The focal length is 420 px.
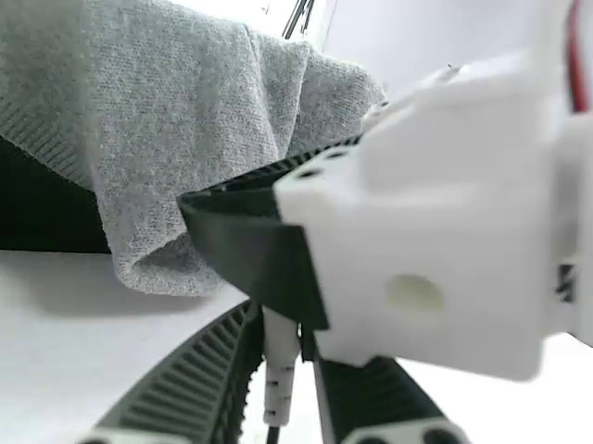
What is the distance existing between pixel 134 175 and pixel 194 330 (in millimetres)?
124

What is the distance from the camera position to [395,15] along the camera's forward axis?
1.721 meters

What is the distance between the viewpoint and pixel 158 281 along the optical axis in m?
0.323

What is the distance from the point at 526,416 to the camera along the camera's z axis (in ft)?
1.187

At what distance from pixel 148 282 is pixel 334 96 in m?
0.213

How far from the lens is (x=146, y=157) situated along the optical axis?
297 millimetres

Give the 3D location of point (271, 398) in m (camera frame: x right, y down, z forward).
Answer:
(-0.005, 0.054, 0.127)

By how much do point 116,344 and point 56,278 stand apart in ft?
0.286

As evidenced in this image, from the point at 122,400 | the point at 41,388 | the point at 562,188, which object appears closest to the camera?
the point at 562,188

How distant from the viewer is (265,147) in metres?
0.313

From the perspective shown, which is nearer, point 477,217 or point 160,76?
point 477,217

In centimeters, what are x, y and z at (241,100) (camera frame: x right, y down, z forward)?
(-3.3, -8.5, 30.2)

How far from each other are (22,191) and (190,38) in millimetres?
201

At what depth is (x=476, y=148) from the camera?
0.212 feet

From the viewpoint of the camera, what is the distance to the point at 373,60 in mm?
1792

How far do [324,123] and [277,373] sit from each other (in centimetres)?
27.0

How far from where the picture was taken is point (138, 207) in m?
0.300

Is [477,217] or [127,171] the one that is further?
[127,171]

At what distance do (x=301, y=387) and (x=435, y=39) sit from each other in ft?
5.891

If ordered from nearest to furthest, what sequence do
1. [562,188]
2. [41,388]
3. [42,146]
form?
1. [562,188]
2. [41,388]
3. [42,146]

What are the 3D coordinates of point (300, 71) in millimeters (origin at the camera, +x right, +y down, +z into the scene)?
(10, -114, 327)

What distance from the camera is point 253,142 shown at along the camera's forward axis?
0.308 m
